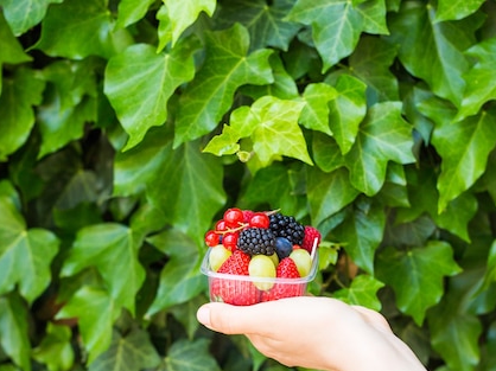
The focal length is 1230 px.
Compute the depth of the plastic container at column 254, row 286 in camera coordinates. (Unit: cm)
The plastic container at column 254, row 286 is at a depth of 86.2 cm.

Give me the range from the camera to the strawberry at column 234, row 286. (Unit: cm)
The strawberry at column 234, row 286 sits 86.8 cm from the camera.

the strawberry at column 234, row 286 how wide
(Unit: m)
Edge to edge, the strawberry at column 234, row 286 spans 0.029 m.

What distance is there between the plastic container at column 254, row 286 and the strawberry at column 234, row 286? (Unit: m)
Measured in 3D, the distance from the plastic container at column 254, row 286 to the strawberry at column 234, row 286 is 0.015 m.

